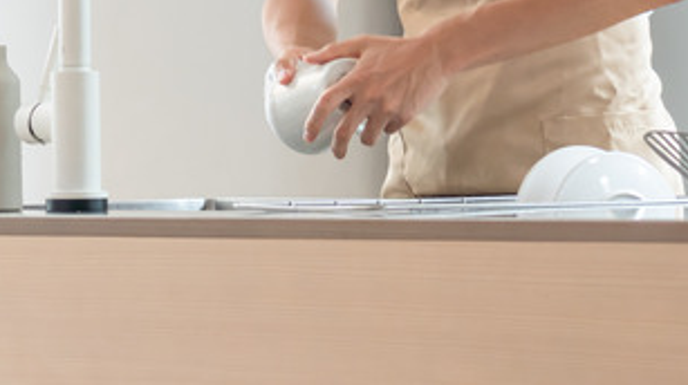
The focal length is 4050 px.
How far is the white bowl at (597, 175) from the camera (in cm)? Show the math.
Opposite edges: (516, 194), (679, 190)
Actual size ≈ 17.1 cm
Apparent size = √((679 − 516)² + (194 − 190)²) = 163 px
Depth = focal length × actual size / apparent size = 4050 × 17.1 / 163 = 424.9 cm
